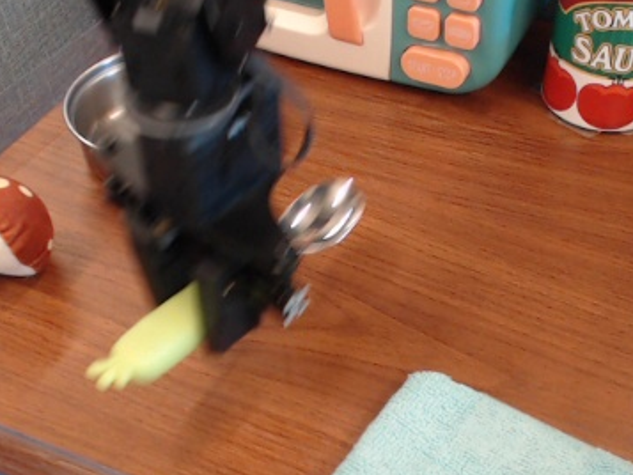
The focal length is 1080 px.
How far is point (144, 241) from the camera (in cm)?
41.1
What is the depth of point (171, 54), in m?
0.34
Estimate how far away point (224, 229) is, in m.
0.38
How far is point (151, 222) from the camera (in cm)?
40.9
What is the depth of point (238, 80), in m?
0.36
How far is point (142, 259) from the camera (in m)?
0.42
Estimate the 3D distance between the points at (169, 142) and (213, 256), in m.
0.05
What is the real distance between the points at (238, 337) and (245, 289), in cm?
3.4
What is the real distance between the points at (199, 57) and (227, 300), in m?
0.09
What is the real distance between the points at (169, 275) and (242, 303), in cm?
4.2
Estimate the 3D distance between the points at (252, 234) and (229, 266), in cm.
1.7
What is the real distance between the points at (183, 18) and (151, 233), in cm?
10.2
